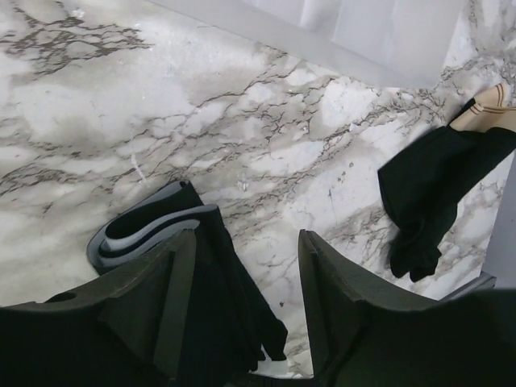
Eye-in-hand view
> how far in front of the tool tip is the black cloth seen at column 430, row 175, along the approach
around 0.171 m
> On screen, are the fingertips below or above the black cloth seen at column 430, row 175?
below
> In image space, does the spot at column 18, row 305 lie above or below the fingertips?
below
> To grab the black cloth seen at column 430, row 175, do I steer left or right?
right
